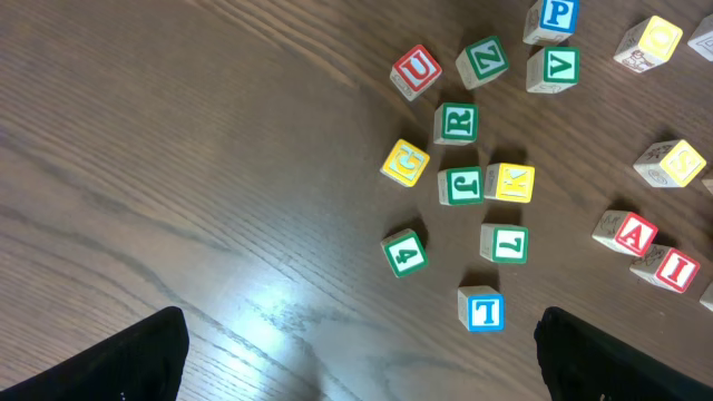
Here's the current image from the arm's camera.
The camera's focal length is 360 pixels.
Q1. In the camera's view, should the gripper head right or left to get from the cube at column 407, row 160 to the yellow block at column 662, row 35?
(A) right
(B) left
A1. A

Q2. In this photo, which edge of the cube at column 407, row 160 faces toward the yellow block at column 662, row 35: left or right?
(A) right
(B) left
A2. A

